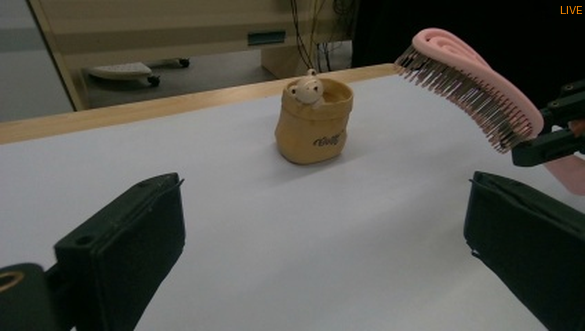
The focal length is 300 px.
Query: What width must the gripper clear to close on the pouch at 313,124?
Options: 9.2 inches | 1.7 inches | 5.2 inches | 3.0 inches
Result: 3.0 inches
